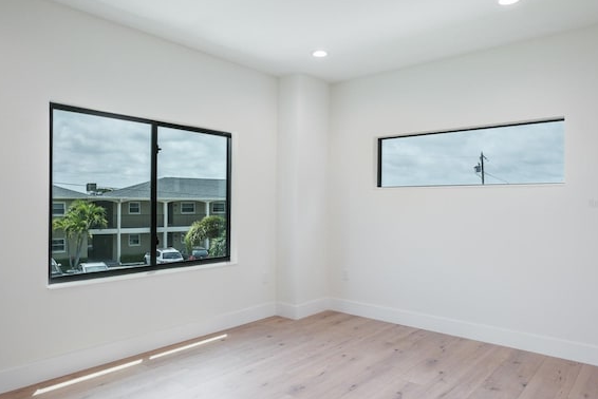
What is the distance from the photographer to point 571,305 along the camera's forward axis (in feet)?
11.4

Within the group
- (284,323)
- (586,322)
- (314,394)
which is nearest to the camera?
(314,394)

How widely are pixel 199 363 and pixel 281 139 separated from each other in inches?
98.9

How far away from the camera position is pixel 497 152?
399 cm

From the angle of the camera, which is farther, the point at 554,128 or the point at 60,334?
the point at 554,128

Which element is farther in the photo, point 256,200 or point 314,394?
point 256,200

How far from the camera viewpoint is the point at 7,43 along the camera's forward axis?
110 inches

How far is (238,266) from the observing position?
4357mm

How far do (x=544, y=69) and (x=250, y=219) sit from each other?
3020 millimetres

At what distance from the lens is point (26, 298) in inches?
112

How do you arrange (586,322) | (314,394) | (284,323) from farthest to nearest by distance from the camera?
(284,323), (586,322), (314,394)

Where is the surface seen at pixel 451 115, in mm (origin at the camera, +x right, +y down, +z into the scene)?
(1477, -813, 4167)

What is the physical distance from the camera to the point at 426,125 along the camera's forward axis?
4334mm

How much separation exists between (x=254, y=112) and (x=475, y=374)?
3177 mm

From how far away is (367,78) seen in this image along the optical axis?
4.78m

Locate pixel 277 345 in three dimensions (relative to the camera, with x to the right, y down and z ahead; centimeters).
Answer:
(-19, 128, 371)

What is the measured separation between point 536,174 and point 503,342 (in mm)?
1502

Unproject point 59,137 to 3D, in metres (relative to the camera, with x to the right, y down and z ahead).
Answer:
(-1.78, -0.46, 3.13)

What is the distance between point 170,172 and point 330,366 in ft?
7.15

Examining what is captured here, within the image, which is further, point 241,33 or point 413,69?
point 413,69

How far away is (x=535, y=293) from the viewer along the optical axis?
365 centimetres

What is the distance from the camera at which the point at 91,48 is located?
10.6ft

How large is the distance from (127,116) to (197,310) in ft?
6.05
